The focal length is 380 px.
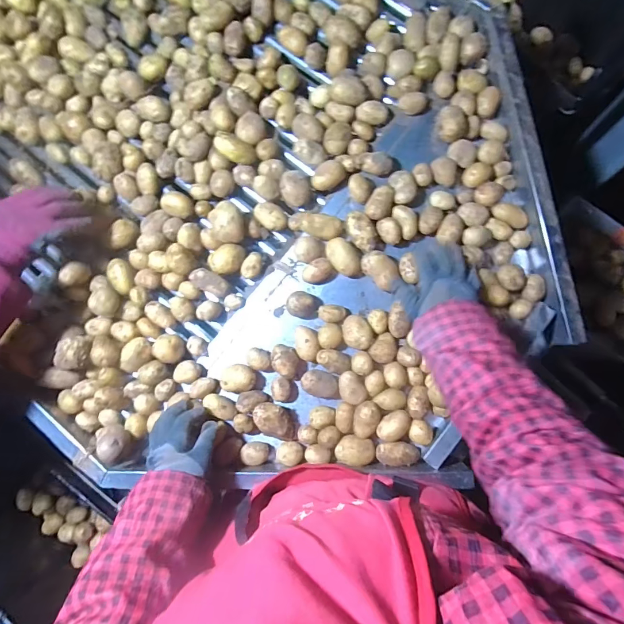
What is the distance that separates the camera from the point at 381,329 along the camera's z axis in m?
0.599

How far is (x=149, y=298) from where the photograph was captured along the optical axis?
671mm

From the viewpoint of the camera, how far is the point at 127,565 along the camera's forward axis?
405mm

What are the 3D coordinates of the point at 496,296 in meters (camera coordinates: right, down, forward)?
(0.285, -0.024, 0.588)

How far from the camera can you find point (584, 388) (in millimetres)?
637

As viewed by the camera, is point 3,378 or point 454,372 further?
point 3,378

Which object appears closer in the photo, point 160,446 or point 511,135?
point 160,446

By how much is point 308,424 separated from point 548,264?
17.65 inches

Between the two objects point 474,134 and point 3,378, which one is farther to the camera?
point 3,378

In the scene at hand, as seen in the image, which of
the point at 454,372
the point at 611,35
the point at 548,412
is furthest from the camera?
the point at 611,35

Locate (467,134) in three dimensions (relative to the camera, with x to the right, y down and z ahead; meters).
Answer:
(0.256, -0.293, 0.625)

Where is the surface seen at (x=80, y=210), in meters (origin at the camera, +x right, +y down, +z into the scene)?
(-0.369, -0.163, 0.605)

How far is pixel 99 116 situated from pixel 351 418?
0.677 metres

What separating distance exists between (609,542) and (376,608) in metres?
0.163

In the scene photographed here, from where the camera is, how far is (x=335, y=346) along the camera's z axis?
1.990 ft

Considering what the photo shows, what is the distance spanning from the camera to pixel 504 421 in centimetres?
39.1

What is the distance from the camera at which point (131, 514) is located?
449mm

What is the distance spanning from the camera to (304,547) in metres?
0.275

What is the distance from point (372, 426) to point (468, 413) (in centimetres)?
18.3

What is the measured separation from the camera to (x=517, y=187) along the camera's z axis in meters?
0.627

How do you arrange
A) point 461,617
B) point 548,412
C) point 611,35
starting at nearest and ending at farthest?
point 461,617 < point 548,412 < point 611,35

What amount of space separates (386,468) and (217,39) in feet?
2.609

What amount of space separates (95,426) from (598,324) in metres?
0.948
